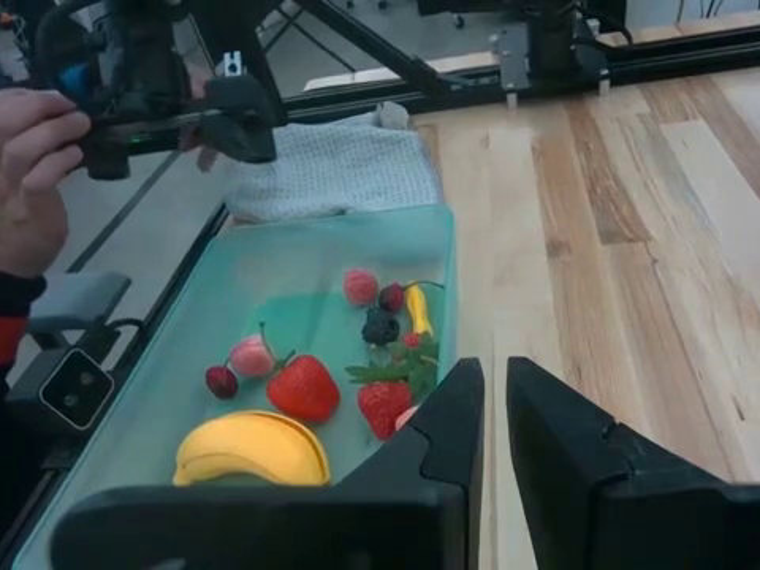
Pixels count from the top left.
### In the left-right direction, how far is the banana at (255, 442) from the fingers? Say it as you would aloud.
Twelve centimetres to the left.

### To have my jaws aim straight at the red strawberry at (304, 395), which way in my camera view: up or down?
Down.

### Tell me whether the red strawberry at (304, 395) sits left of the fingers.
Yes.

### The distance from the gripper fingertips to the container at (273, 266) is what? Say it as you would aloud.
Thirty-four centimetres.

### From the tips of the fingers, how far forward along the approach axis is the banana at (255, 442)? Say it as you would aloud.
Fifteen centimetres.

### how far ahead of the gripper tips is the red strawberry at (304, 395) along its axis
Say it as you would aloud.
Eighteen centimetres.

